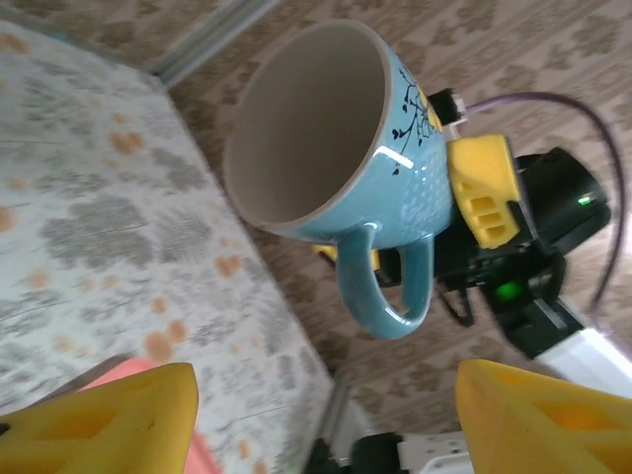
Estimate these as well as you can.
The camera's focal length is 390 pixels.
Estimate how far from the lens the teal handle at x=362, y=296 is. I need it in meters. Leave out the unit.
0.129
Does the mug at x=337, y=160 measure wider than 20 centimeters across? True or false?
False
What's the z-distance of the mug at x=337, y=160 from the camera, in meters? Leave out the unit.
0.181
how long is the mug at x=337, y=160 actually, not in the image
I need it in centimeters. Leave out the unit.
11.0
